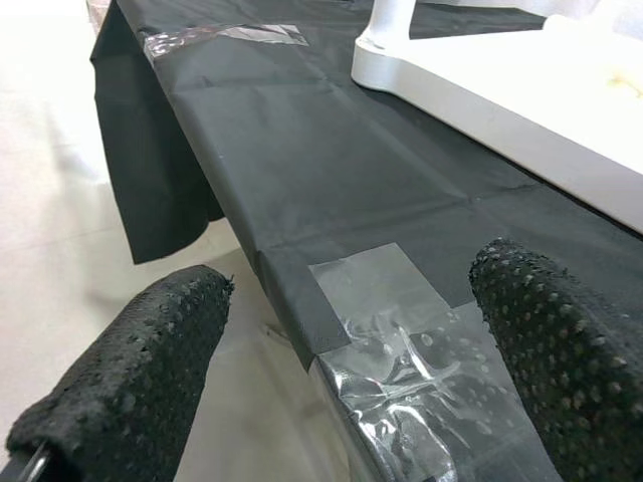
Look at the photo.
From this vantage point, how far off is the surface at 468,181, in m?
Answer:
about 0.303 meters
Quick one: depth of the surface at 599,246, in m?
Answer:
about 0.266 meters
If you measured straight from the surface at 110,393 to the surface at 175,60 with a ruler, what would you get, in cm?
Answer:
about 38.1 centimeters
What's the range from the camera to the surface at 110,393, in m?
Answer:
about 0.058 meters
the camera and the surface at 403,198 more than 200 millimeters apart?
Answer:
yes
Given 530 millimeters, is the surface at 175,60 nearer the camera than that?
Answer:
yes
